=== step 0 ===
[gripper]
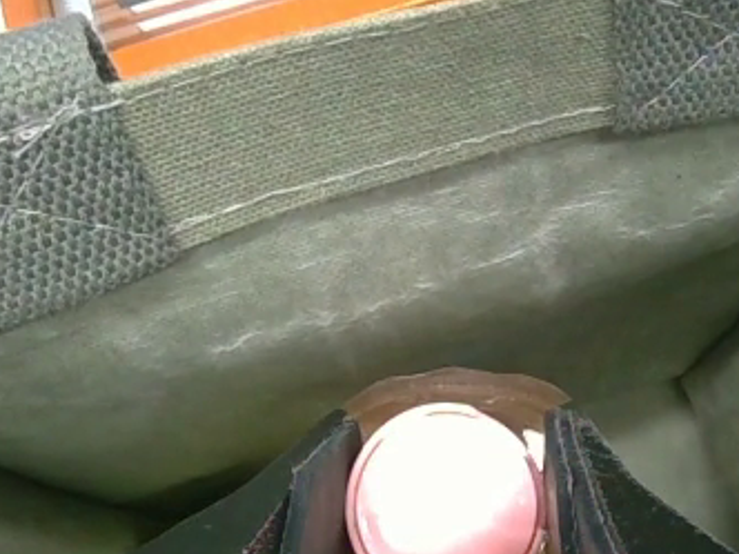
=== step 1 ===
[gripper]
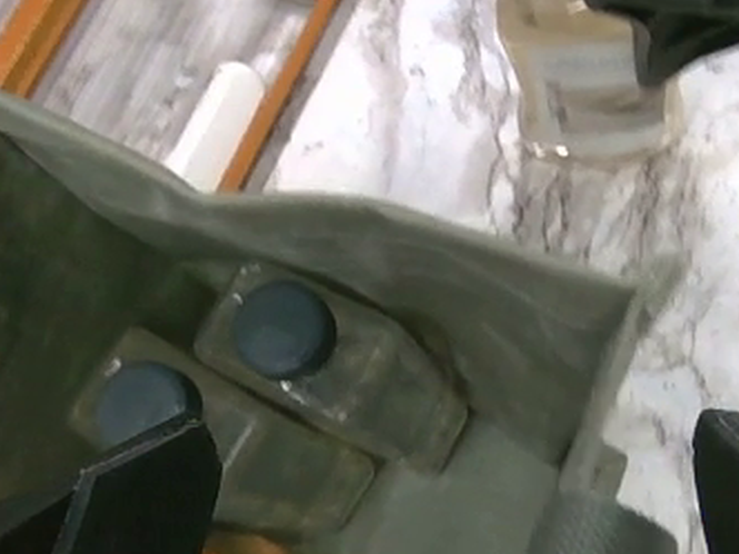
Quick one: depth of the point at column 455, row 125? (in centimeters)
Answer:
52.6 centimeters
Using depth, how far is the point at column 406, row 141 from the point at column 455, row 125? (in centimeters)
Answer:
3.1 centimeters
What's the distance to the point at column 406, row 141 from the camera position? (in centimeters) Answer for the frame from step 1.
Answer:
53.1 centimeters
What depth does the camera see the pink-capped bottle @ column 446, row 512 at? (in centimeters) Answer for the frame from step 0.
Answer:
12.6 centimeters
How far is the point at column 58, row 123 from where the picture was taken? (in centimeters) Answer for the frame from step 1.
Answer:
23.7 centimeters
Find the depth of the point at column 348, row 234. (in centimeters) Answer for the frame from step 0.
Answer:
15.0 centimeters
